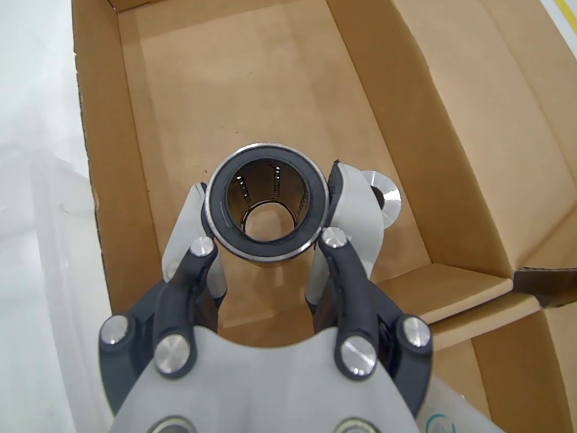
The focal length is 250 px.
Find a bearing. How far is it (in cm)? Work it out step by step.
Position in the image: (219, 212)
Edges: (205, 197), (327, 209)
Span in the image = √((327 − 205)² + (209 − 197)²) = 123 px
Actual span ≈ 5.2 cm
Distance from the camera = focal length × actual span ÷ span in the image = 250 × 5.2 ÷ 123 = 10.6 cm
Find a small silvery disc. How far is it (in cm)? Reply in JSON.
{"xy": [385, 197], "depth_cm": 14.8}
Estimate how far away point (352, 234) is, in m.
0.098
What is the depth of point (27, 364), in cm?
18.0
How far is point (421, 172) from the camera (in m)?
0.176
